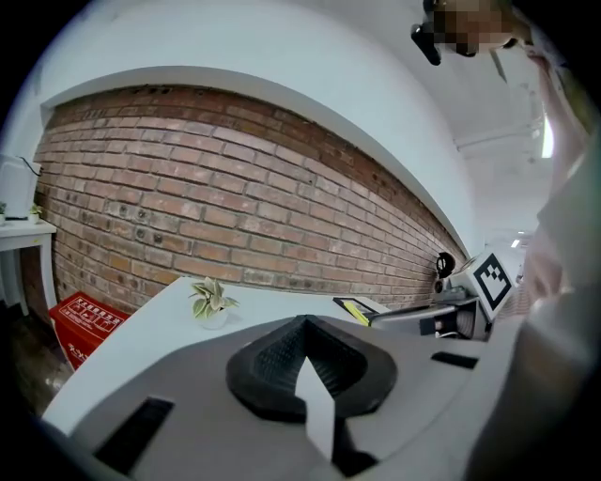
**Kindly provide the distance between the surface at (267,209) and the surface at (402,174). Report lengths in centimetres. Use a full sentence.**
The surface at (267,209) and the surface at (402,174) are 71.6 cm apart.

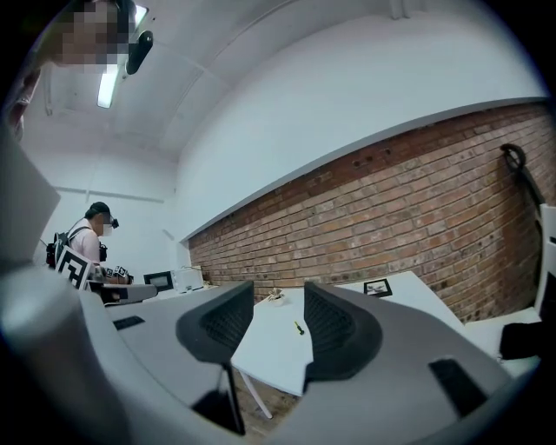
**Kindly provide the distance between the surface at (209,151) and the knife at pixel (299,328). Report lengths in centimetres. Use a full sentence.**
The surface at (209,151) and the knife at pixel (299,328) are 171.2 cm apart.

